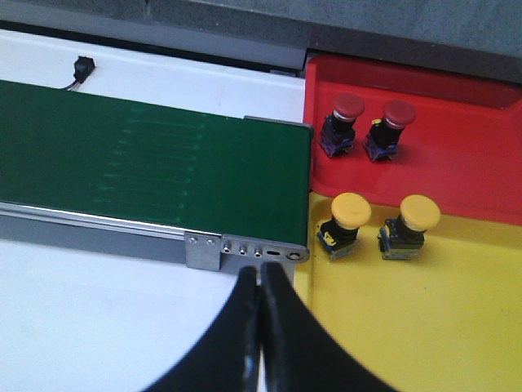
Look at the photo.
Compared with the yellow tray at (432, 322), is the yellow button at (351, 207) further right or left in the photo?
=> Left.
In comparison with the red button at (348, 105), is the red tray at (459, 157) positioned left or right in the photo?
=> Right.
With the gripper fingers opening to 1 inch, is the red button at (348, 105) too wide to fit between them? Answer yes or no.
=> Yes.
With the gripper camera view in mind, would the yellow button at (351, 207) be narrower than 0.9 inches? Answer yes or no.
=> No.
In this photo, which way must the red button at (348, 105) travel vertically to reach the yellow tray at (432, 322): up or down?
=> Down.
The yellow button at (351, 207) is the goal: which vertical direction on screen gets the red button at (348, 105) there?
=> Down.
